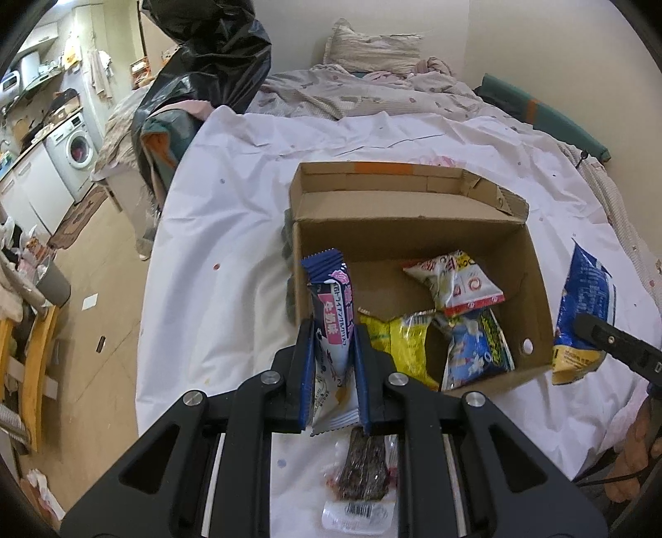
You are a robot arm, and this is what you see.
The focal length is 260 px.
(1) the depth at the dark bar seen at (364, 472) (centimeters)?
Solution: 19.3 cm
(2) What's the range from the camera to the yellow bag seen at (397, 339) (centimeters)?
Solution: 24.6 cm
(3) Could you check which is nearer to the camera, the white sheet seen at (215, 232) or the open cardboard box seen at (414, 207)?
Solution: the open cardboard box
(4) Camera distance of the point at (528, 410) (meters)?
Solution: 0.226 m
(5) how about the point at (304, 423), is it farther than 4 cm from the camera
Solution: yes
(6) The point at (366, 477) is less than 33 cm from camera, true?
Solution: yes
